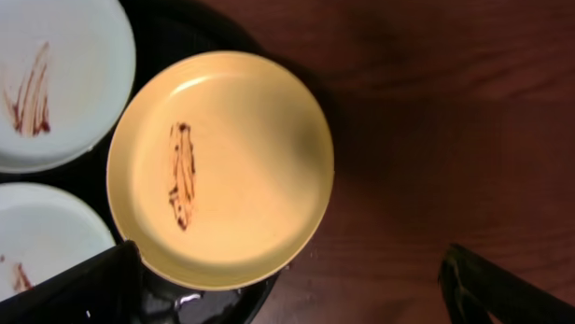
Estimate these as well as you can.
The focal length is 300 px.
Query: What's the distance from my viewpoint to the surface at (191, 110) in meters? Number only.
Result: 0.259
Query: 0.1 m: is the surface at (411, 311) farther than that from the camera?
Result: Yes
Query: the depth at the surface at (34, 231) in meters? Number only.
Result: 0.247
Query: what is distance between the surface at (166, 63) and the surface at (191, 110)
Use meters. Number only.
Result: 0.059
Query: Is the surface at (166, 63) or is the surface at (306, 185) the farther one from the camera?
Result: surface at (166, 63)
